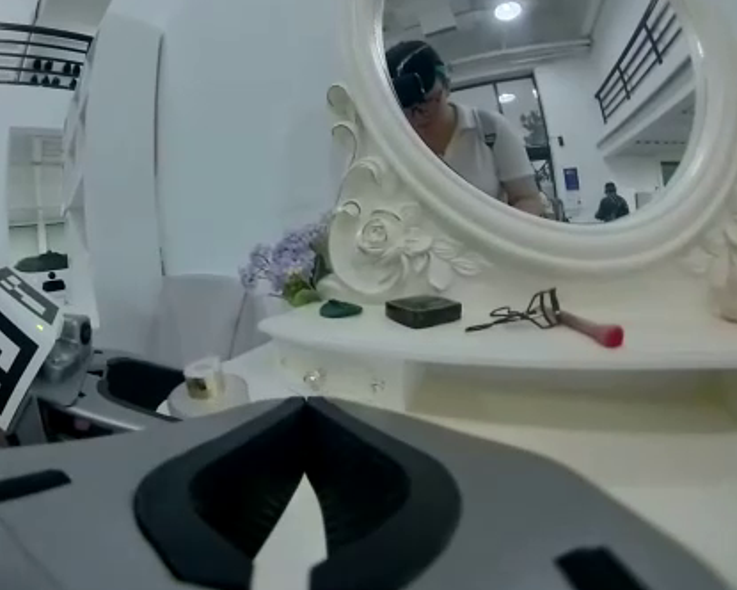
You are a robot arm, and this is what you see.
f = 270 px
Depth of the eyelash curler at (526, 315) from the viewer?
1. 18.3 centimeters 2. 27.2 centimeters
2.
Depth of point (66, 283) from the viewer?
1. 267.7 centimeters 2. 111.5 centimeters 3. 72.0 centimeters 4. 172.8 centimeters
2.
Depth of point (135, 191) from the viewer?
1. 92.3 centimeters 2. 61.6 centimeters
2.
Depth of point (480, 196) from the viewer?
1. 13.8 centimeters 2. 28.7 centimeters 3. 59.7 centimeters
2.
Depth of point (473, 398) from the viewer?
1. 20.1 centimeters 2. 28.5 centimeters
2.
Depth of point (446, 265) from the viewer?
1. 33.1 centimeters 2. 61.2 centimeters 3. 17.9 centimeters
1.
